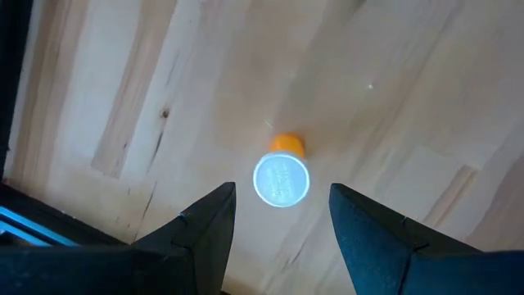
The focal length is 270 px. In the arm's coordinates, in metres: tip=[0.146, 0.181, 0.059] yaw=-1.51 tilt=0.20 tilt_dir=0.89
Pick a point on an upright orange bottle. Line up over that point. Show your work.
Upright orange bottle: at (282, 174)
Spot straight below the gripper: (290, 183)
Error right in the image ≈ -0.004 m
Error up in the image ≈ 0.004 m
Image right, in the arm's axes = (cos(yaw), sin(yaw)) = (cos(-1.51), sin(-1.51)) = (0.061, -0.998)
Image up, in the arm's axes = (-sin(yaw), cos(yaw)) = (0.998, 0.061)
Move = error right × image right + error up × image up = -0.004 × (0.061, -0.998) + 0.004 × (0.998, 0.061) = (0.004, 0.004) m
Target = tip + move = (0.146, 0.181) + (0.004, 0.004) = (0.150, 0.185) m
Distance to move = √(0.004² + 0.004²) = 0.006 m
Lined up before moving (within 0.02 m)? 0.006 < 0.02, so yes
